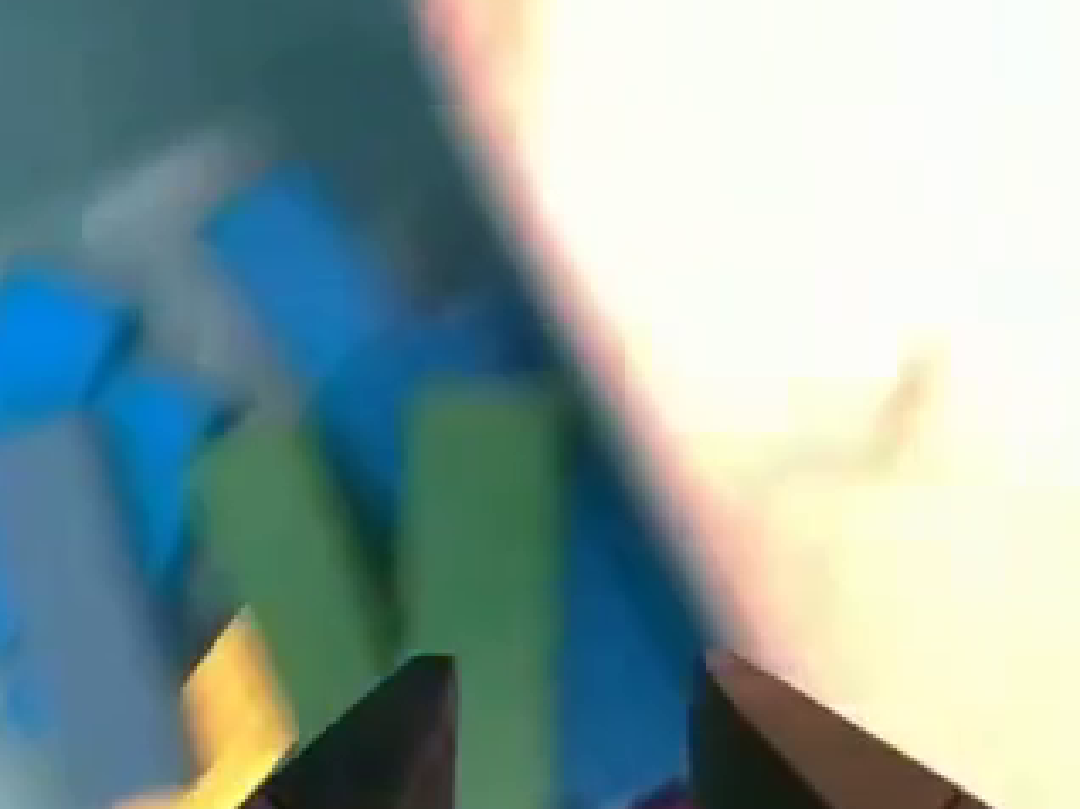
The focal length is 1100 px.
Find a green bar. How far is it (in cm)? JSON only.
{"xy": [283, 548], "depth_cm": 21.1}
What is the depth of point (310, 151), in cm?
21.4
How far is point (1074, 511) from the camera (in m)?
0.21
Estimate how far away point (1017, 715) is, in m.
0.21
